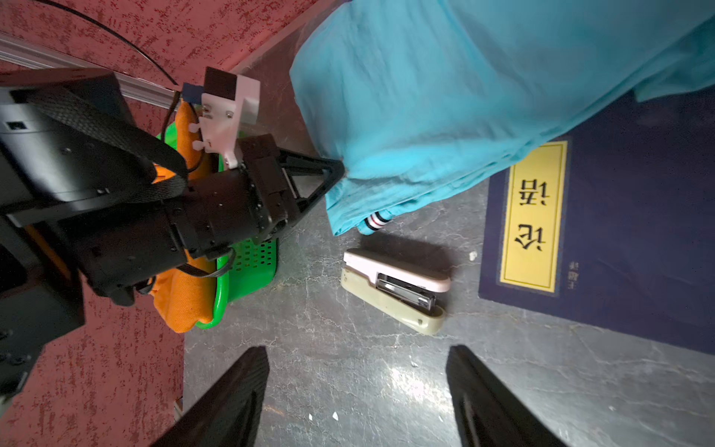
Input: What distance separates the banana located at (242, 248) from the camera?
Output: Not visible.
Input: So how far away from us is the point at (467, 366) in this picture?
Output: Approximately 80 millimetres.
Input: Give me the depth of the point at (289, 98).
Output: Approximately 376 millimetres.
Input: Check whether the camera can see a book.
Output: Yes.
